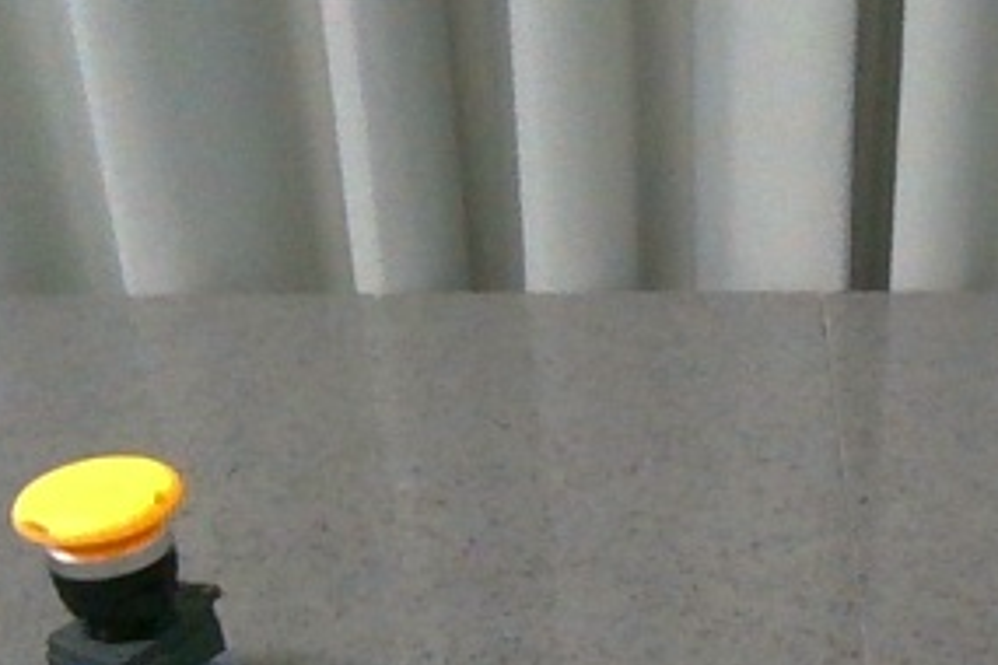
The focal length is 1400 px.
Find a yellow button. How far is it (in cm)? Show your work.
Location: (99, 509)
Edges: (12, 507), (176, 507)
Size in pixels = 176 − 12 = 164 px
Actual size ≈ 3.8 cm
Distance from the camera = focal length × actual size / size in pixels = 1400 × 3.8 / 164 = 32.4 cm
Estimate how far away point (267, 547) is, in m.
0.458
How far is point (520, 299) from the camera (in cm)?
65.7
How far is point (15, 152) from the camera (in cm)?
67.8
